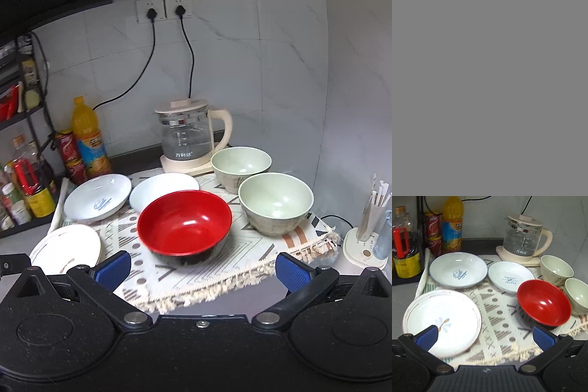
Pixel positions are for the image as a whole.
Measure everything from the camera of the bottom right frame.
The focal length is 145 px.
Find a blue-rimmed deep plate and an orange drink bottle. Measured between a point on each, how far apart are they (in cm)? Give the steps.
Blue-rimmed deep plate: at (458, 270), depth ≈ 52.2 cm
Orange drink bottle: at (453, 224), depth ≈ 47.7 cm
Difference in the image plane ≈ 16.6 cm
Depth difference = 52.2 - 47.7 = 4.5 cm
Straight-line distance = sqrt(difference in the image plane^2 + depth difference^2) = sqrt(16.6^2 + 4.5^2) = 17.2 cm
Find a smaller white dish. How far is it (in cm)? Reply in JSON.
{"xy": [510, 276], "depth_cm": 53.0}
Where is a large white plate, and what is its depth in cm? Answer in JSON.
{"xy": [443, 322], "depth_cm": 35.6}
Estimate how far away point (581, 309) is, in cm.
38.2
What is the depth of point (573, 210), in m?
0.68
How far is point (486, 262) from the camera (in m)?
0.58
